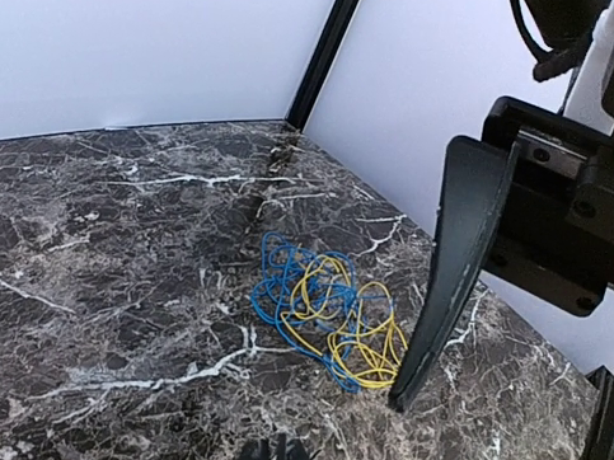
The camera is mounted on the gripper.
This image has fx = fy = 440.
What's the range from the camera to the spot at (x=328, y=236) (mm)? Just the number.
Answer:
543
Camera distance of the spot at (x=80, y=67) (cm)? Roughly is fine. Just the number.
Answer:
48
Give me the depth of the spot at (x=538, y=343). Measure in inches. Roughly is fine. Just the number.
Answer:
21
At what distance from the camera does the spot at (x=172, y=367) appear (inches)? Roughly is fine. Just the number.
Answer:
12
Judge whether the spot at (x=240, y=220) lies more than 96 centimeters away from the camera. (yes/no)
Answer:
No.
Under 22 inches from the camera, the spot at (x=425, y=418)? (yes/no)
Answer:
Yes.
